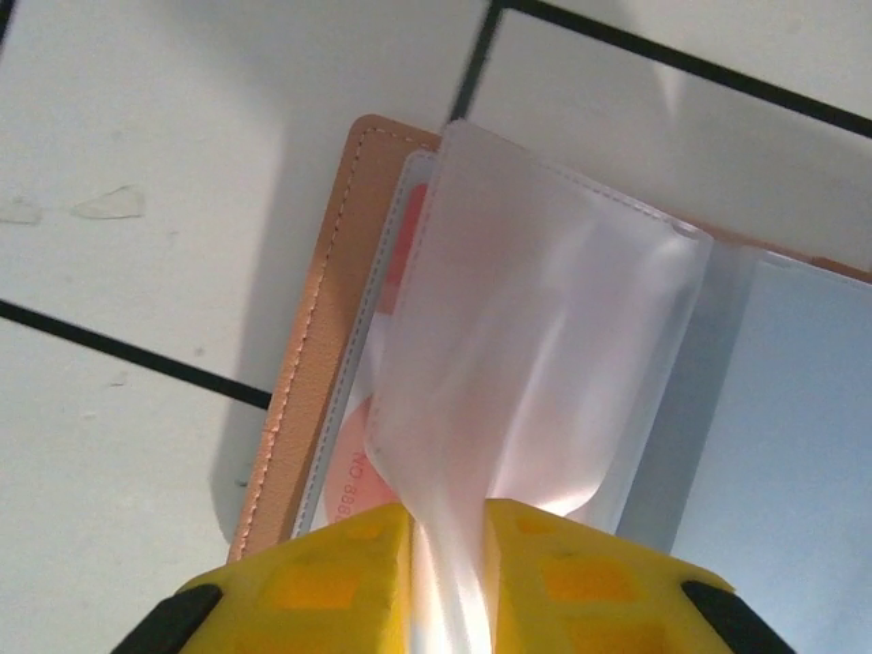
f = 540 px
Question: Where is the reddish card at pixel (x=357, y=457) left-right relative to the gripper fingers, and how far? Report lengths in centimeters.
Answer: My estimate is 1.8 cm left.

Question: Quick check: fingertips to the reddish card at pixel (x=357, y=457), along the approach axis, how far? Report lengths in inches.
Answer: 0.6 in ahead.

